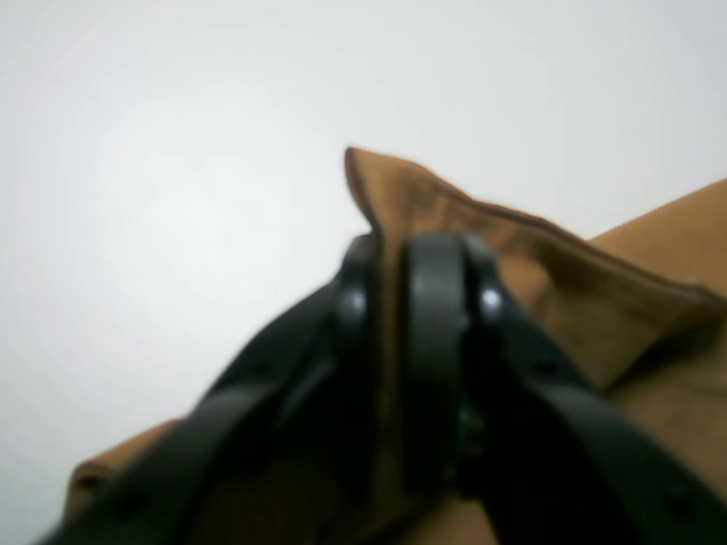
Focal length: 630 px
Can you measure point (696, 126) to point (538, 57)?
A. 3 in
B. 6 in
-> A. 3 in
Checking: how far is point (326, 41) from point (57, 337)?
A. 16 in
B. 29 in
C. 5 in
D. 9 in
-> C. 5 in
Point (57, 337) further away than point (326, 41)?
A. No
B. Yes
-> A. No
